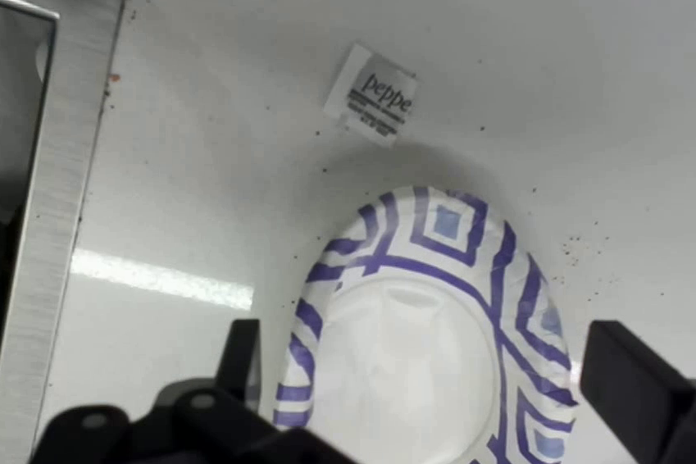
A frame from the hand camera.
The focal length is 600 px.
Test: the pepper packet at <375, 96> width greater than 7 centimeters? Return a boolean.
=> False
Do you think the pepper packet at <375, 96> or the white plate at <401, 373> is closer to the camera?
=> The pepper packet.
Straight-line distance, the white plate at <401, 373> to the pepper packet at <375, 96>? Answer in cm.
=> 11.4 centimeters.
